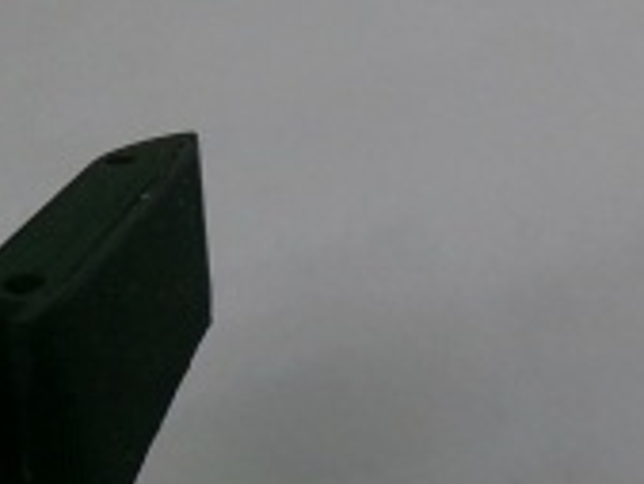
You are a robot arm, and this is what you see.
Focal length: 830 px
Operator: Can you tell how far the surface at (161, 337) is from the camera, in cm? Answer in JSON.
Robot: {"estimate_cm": 9.4}
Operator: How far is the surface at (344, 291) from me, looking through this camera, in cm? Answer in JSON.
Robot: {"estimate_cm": 18.3}
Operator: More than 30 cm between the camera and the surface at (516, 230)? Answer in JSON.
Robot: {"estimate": false}
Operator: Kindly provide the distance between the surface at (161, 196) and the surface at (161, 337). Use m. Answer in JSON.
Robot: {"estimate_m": 0.015}
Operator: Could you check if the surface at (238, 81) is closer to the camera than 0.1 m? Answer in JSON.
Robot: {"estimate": false}
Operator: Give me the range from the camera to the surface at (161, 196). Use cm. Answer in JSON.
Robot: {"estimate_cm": 9.3}
